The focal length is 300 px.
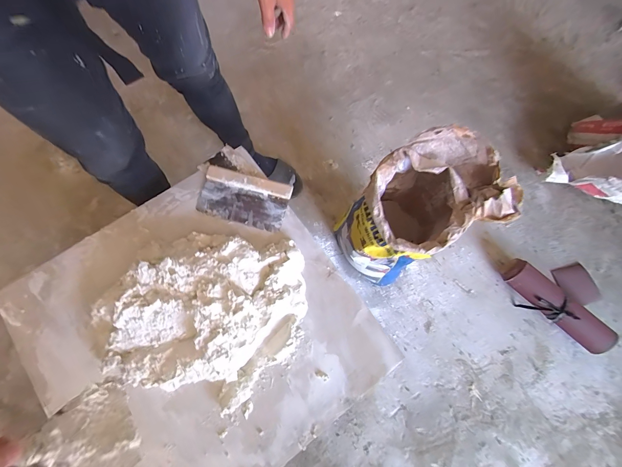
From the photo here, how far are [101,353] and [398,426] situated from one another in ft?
2.519

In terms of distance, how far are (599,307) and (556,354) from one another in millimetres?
189

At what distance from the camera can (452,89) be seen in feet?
3.663

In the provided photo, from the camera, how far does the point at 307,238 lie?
64.6 centimetres

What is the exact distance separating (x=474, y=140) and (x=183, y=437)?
75.3cm

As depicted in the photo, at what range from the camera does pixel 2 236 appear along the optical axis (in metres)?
0.935

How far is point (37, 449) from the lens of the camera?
1.170 feet

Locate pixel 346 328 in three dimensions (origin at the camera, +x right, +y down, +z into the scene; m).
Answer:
(0.072, 0.193, 0.605)

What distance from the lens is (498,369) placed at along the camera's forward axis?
0.883 m

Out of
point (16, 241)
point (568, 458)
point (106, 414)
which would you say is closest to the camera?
point (106, 414)

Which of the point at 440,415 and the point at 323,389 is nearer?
the point at 323,389

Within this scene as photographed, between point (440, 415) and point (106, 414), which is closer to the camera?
point (106, 414)

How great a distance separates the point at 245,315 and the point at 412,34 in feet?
4.080

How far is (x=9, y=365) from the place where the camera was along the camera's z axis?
0.852m

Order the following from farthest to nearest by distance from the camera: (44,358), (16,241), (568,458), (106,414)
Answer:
(16,241) → (568,458) → (44,358) → (106,414)

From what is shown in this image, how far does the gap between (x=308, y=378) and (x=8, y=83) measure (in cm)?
63.1

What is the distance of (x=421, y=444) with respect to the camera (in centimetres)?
82.9

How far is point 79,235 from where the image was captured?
3.067ft

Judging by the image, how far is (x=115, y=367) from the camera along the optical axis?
531 mm

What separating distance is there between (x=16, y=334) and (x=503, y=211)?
37.36 inches

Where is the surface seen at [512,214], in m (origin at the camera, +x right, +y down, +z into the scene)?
(0.375, -0.035, 0.557)

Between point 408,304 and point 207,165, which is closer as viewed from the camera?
point 207,165

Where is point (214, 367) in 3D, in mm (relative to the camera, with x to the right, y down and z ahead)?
(-162, 225, 503)
